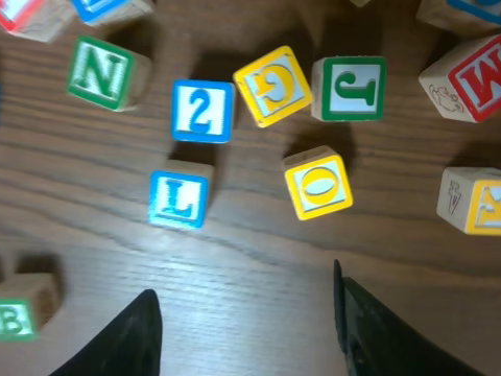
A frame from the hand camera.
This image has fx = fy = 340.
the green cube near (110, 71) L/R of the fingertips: left
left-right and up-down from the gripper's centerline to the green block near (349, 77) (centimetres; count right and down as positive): 5.2, -5.2
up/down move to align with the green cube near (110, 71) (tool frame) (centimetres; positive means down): -5.4
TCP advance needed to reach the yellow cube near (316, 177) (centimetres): 8.8
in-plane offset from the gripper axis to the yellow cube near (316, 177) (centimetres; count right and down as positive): 4.0, -0.4
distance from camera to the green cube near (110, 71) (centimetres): 16.4
